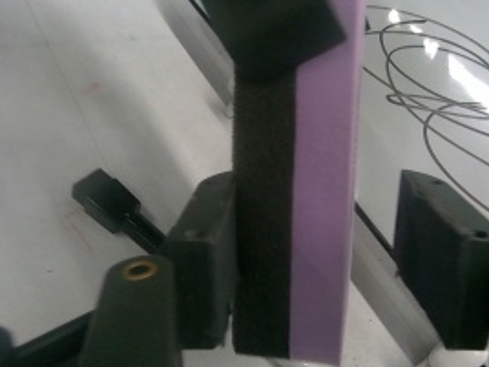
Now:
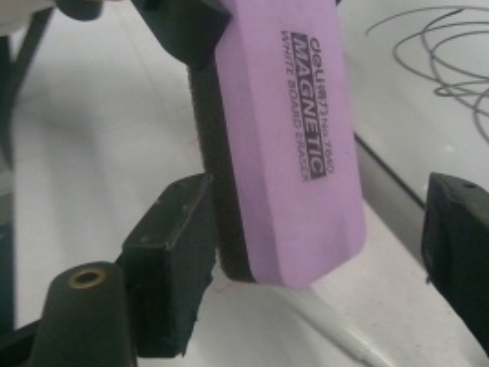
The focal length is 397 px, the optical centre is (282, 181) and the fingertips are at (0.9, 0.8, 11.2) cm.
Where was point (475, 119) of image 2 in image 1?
[425, 134]
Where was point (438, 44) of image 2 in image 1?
[396, 49]
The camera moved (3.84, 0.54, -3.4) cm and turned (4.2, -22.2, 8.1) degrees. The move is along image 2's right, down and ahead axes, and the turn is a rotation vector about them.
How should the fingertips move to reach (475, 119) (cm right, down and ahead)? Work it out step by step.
Match in image 1: (425, 134)
Lens distortion: small
With the camera's turn undone = (425, 134) rotated by (-4.2, 22.2, -8.1) degrees = (627, 118)
Disparity in x = 627 − 475 = 152 px
Pixels from centre = 627 − 282 = 345 px
Depth = (focal length × move right − pixels from centre × move ahead) / disparity = (397 × 3.84 − 345 × (-3.4)) / 152 = (1524.48 − (-1173)) / 152 = 2697.48 / 152 = 17.7 cm
Right of the camera = (x − centre x) × depth / focal length = (475 − 282) × 17.7 / 397 = 8.6 cm
Down from the camera = (y − centre y) × depth / focal length = (119 − 181) × 17.7 / 397 = -2.8 cm
From the fingertips = (right, down, depth) − fingertips = (8.6, -2.8, 17.7) − (0.9, 0.8, 11.2) = (7.7, -3.6, 6.5) cm
Between the fingers? no
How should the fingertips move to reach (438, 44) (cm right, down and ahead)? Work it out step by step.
Match in image 1: (396, 49)
Lens distortion: small
With the camera's turn undone = (396, 49) rotated by (-4.2, 22.2, -8.1) degrees = (564, 28)
Disparity in x = 564 − 438 = 126 px
Pixels from centre = 564 − 282 = 282 px
Depth = (focal length × move right − pixels from centre × move ahead) / disparity = (397 × 3.84 − 282 × (-3.4)) / 126 = (1524.48 − (-958.8)) / 126 = 2483.28 / 126 = 19.7 cm
Right of the camera = (x − centre x) × depth / focal length = (438 − 282) × 19.7 / 397 = 7.7 cm
Down from the camera = (y − centre y) × depth / focal length = (44 − 181) × 19.7 / 397 = -6.8 cm
From the fingertips = (right, down, depth) − fingertips = (7.7, -6.8, 19.7) − (0.9, 0.8, 11.2) = (6.8, -7.6, 8.5) cm
Between the fingers? no
